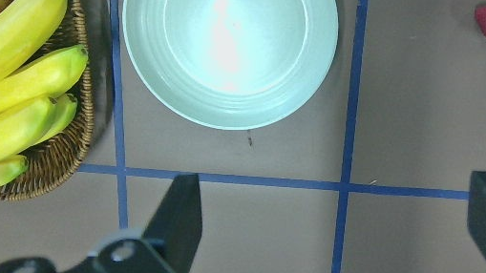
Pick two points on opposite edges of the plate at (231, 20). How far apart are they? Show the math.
Actual span ≈ 19.6 cm
Edge pixels: (122, 21), (337, 21)
Apparent span = 337 - 122 = 215 px
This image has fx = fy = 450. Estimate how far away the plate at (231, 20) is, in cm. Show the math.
Depth = focal length · actual span / apparent span = 450 · 19.6 / 215 = 41.0 cm
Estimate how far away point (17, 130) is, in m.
0.38
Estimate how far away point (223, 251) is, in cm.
49.9
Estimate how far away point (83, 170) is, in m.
0.48
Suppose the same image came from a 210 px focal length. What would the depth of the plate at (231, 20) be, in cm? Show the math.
Depth = focal length · actual span / apparent span = 210 · 19.6 / 215 = 19.1 cm
